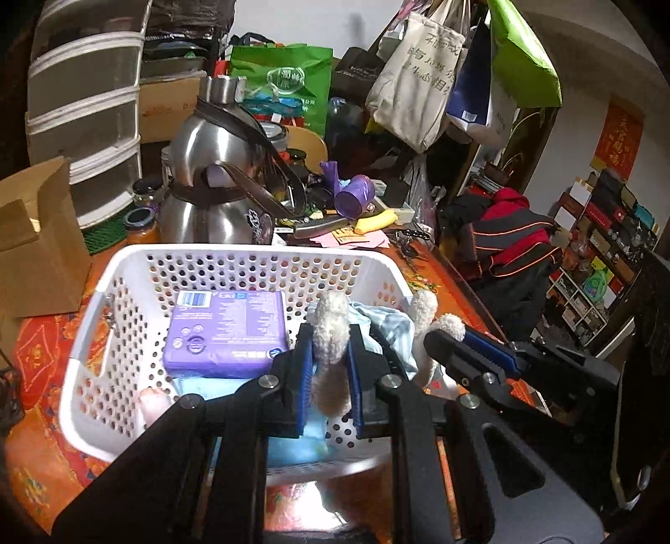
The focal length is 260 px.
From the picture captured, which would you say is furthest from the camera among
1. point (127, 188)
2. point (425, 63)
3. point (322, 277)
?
point (425, 63)

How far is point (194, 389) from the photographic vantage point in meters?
0.18

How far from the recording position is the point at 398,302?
10.06 inches

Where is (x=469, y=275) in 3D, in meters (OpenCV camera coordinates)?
(0.438, 0.036, 0.714)

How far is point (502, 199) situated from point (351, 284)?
0.68 m

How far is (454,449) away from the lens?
0.05m

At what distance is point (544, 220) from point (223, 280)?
876 millimetres

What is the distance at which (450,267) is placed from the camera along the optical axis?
537mm

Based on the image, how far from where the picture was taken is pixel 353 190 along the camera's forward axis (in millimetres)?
502

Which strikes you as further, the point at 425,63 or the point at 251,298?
the point at 425,63

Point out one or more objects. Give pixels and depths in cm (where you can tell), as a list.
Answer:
- steel kettle (218,184): 25.3 cm
- purple pack (226,331): 21.8 cm
- light blue pack (293,448): 18.6 cm
- purple cup (354,195): 49.5 cm
- plush toy (335,331): 10.7 cm
- cardboard box (34,239)

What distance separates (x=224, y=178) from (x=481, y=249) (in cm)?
69.3

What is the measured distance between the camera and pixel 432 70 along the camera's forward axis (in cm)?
49.2

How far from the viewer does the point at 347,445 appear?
0.723 ft

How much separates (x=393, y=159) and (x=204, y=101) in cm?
71.4

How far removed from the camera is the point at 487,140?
23.05 inches

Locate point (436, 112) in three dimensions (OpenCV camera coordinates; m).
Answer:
(0.287, -0.403, 0.555)

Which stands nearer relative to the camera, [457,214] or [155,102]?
[155,102]
